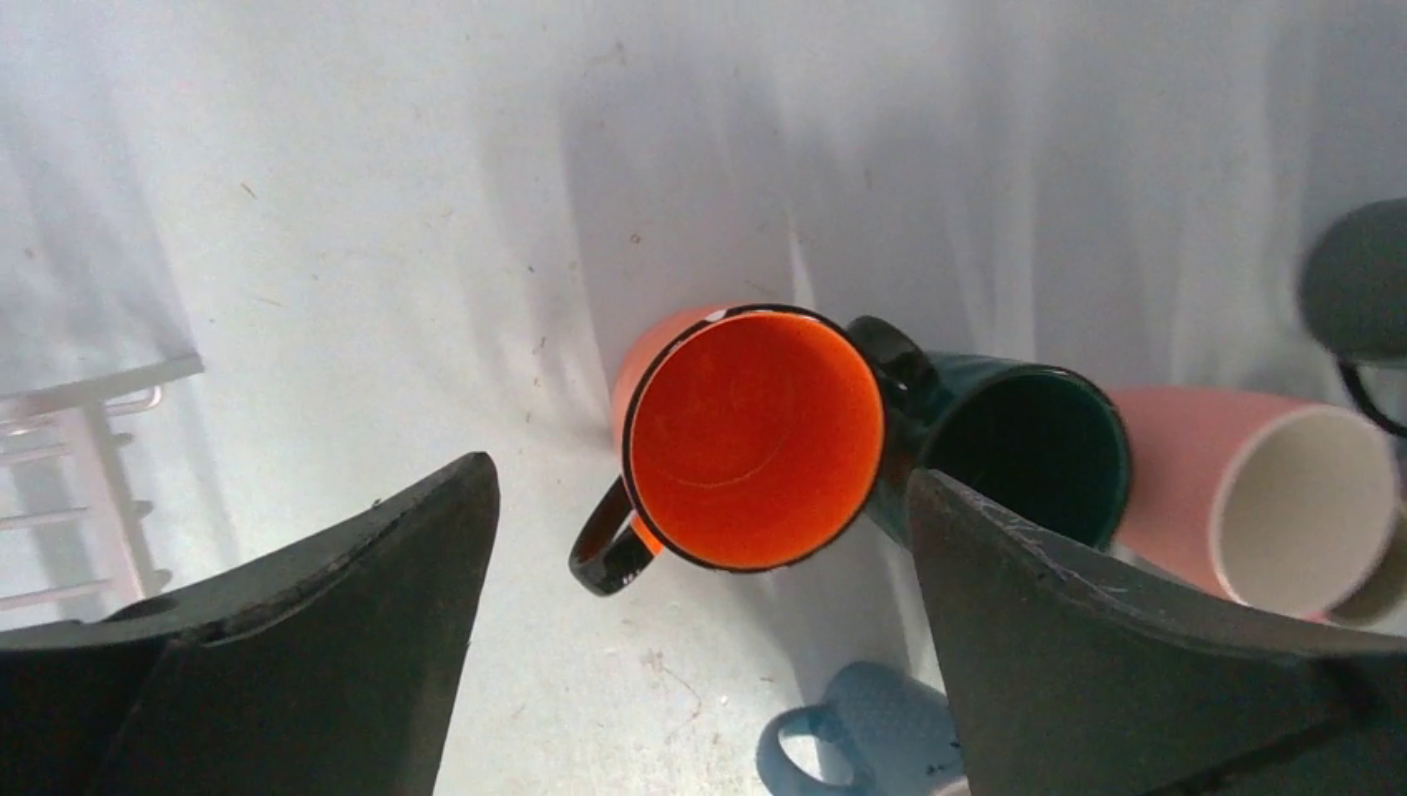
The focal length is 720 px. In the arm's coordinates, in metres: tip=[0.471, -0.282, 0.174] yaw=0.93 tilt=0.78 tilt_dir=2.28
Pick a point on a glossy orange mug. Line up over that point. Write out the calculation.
Glossy orange mug: pixel (745, 397)
Where the gripper would land: (627, 401)
Gap right in the picture ≈ 0.052 m
Gap up in the picture ≈ -0.001 m
Picture right, in the arm's axes = (cos(yaw), sin(yaw)) = (cos(0.93), sin(0.93)) = (0.598, 0.802)
Picture up, in the arm's axes = (-sin(yaw), cos(yaw)) = (-0.802, 0.598)
Move = gap right × picture right + gap up × picture up = 0.052 × (0.598, 0.802) + (-0.001) × (-0.802, 0.598) = (0.032, 0.041) m
Goal = tip + move = (0.471, -0.282) + (0.032, 0.041) = (0.503, -0.241) m
Length of the move = √(0.032² + 0.041²) = 0.052 m
Already lined up (within 0.02 m)? 0.052 ≥ 0.02, so no
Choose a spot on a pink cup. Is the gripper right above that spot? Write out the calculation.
Pink cup: pixel (1263, 501)
Where the gripper would land: (627, 401)
Gap right in the picture ≈ 0.238 m
Gap up in the picture ≈ -0.038 m
Picture right, in the arm's axes = (cos(yaw), sin(yaw)) = (cos(0.93), sin(0.93)) = (0.598, 0.802)
Picture up, in the arm's axes = (-sin(yaw), cos(yaw)) = (-0.802, 0.598)
Move = gap right × picture right + gap up × picture up = 0.238 × (0.598, 0.802) + (-0.038) × (-0.802, 0.598) = (0.173, 0.168) m
Goal = tip + move = (0.471, -0.282) + (0.173, 0.168) = (0.644, -0.114) m
Length of the move = √(0.173² + 0.168²) = 0.241 m
Lined up (within 0.02 m)? 0.241 ≥ 0.02, so no
